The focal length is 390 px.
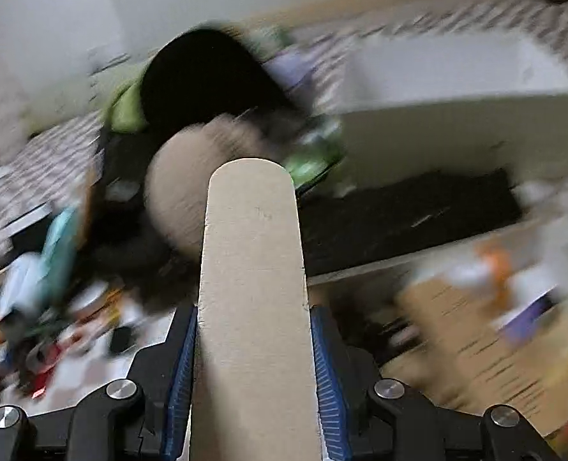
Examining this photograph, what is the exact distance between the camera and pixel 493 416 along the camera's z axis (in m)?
0.07

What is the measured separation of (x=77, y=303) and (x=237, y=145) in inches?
10.77

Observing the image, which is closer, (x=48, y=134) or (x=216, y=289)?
(x=216, y=289)

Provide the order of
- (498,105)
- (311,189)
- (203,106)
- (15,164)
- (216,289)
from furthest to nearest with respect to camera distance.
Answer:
(15,164) → (311,189) → (203,106) → (498,105) → (216,289)

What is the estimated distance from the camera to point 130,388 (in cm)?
7.5

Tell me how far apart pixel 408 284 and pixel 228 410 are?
254 millimetres

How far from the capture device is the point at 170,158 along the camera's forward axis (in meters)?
0.39

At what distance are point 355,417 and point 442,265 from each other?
26.7 cm

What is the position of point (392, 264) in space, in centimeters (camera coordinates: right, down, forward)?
(9.1, 2.9, 32.2)

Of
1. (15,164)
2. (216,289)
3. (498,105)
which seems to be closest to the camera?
(216,289)

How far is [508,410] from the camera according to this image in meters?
0.07

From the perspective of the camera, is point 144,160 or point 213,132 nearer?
point 213,132

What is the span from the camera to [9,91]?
40.68 inches

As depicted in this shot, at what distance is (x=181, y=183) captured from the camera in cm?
38.5

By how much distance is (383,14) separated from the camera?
1068 millimetres

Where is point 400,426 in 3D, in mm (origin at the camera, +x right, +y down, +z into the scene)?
(23, 38, 68)

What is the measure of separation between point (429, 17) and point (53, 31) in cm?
121.4

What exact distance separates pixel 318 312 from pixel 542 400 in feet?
0.47

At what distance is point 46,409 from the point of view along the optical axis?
0.33 meters

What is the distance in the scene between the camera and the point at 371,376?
87 millimetres

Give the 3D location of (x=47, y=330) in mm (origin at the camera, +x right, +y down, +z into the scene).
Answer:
(-280, 124, 400)

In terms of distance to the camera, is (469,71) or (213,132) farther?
(469,71)

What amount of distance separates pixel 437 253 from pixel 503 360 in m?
0.14
